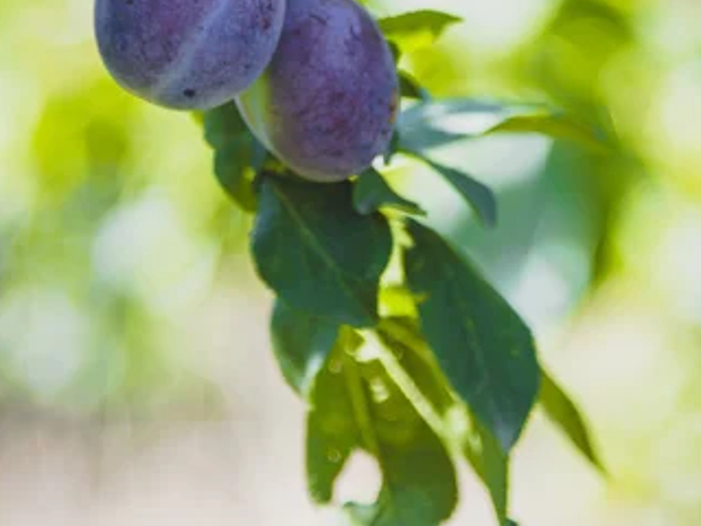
Looking at this photo, what's the depth of the green leaf located at (x=474, y=336)? Roughly is fine. Answer in a sentence. By my estimate, the green leaf located at (x=474, y=336) is 53 cm from the camera.
